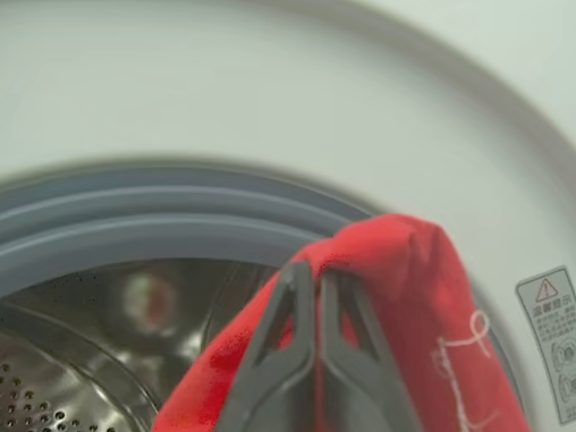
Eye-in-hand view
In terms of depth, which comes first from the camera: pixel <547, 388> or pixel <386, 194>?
pixel <386, 194>

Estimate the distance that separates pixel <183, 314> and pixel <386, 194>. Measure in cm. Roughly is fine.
46

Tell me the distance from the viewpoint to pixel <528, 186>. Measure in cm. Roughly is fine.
23

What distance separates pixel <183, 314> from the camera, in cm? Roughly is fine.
63

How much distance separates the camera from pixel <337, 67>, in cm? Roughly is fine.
20

